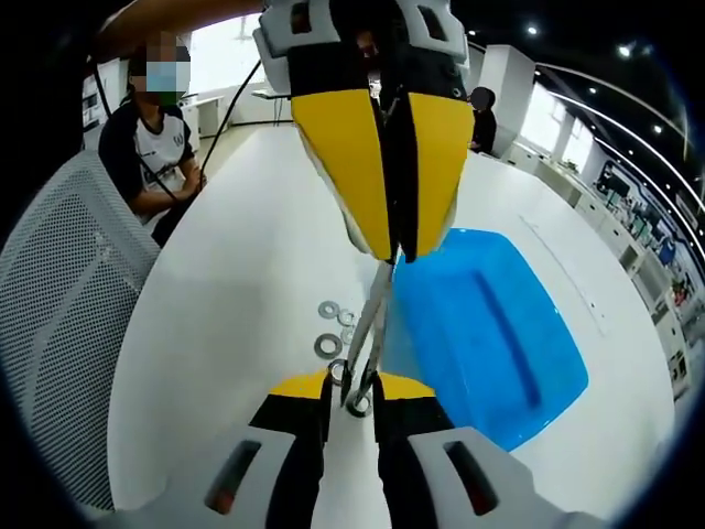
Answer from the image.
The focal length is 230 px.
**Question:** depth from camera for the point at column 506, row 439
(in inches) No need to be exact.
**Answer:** 4 in

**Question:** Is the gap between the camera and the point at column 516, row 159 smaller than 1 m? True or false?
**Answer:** false

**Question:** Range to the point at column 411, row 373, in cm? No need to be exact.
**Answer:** 15 cm

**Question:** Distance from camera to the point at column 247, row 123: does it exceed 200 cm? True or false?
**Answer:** true

